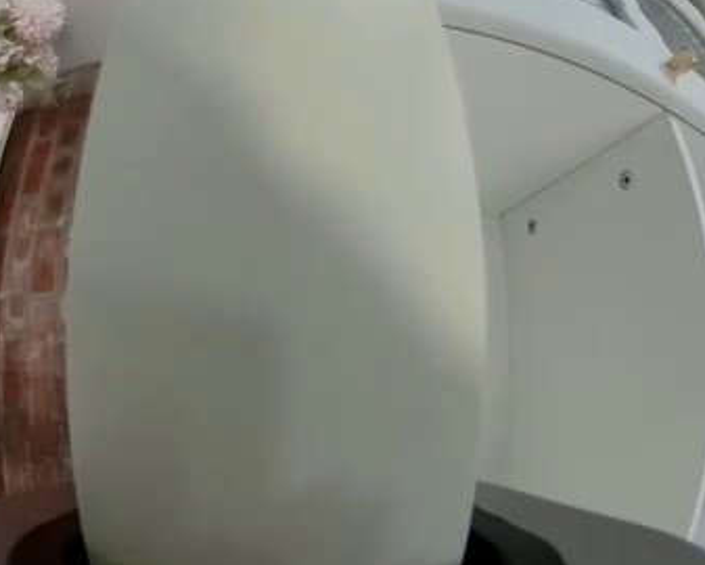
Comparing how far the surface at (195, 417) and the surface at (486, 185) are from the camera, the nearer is the surface at (195, 417).
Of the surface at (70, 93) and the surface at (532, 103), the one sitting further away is the surface at (70, 93).
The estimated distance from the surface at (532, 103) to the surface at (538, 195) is 15.4 centimeters.
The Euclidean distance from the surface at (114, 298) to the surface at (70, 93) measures 69.3 centimeters.
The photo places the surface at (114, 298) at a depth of 4.1 centimeters.
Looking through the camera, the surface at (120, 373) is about 4.0 centimeters away.
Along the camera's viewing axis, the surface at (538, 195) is 33.5 centimeters out.
